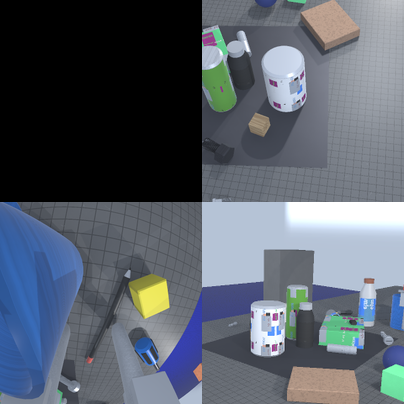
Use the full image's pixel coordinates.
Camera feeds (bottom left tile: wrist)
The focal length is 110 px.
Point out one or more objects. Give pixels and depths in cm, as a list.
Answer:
- pen (111, 314): 11.5 cm
- screwdriver (147, 351): 12.0 cm
- mug (19, 292): 1.2 cm
- cube (149, 295): 8.6 cm
- bolt (71, 385): 15.9 cm

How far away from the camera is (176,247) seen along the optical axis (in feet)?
0.319

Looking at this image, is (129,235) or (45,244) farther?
(129,235)

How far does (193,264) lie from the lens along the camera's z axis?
0.345 ft

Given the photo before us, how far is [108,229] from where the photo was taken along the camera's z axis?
0.089 m

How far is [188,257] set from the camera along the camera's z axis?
0.102m

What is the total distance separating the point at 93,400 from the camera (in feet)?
0.754

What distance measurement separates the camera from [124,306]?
12.0 centimetres

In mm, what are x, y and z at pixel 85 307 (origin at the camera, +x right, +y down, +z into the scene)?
(-16, 4, 117)

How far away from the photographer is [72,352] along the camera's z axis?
14.3 cm

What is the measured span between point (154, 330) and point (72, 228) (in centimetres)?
14.9

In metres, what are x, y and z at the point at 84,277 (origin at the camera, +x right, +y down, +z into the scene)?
(-0.016, -0.024, 0.105)

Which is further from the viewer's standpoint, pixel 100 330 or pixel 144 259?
pixel 100 330

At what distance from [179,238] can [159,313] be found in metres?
0.092

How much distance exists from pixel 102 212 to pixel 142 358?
0.559 feet

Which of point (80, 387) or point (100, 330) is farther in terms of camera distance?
point (80, 387)

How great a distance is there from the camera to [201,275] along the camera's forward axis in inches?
4.39

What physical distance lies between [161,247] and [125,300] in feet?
0.227
